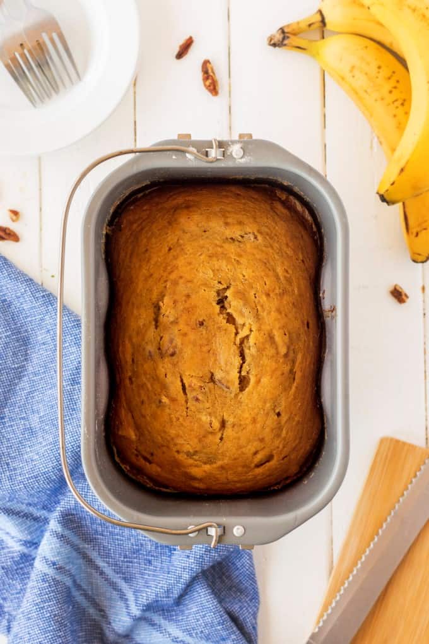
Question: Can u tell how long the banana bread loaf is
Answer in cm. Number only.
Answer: 17.2

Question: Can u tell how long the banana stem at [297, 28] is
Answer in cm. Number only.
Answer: 4.0

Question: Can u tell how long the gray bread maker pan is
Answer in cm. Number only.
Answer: 21.0

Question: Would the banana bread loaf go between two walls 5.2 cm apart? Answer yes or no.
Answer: No.

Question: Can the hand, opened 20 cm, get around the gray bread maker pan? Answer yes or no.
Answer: Yes.

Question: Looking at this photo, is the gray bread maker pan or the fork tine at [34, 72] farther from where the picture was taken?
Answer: fork tine

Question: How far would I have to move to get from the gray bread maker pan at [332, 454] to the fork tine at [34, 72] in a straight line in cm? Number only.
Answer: 30.0

